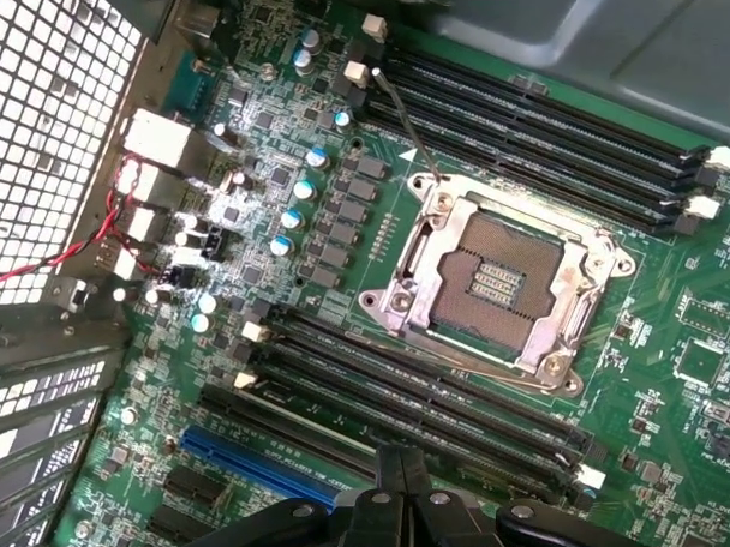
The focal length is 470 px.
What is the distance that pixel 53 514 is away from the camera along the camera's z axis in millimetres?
214

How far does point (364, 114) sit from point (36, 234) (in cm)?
13.5

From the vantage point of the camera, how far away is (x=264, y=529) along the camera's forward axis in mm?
91

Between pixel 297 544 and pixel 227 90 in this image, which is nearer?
pixel 297 544

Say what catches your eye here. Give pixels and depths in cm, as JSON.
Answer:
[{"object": "open CPU socket", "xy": [497, 283], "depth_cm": 20.5}]

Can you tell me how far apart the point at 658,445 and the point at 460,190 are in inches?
5.45

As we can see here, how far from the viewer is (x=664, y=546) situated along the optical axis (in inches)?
7.80

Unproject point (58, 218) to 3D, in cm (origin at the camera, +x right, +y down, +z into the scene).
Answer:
(-11.5, -2.0, 17.5)

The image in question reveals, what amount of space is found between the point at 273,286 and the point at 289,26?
0.118 metres

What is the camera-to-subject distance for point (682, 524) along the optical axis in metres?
0.197

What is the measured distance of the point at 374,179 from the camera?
20.8 cm

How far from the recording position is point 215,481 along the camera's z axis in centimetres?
21.3

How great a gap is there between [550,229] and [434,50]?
93mm

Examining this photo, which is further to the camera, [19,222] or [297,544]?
[19,222]

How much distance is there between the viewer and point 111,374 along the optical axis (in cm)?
21.4

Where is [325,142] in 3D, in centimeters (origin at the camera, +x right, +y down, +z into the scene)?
(-1.8, -5.9, 21.3)

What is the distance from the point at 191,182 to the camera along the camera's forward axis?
0.218m

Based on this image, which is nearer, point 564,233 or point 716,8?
point 716,8
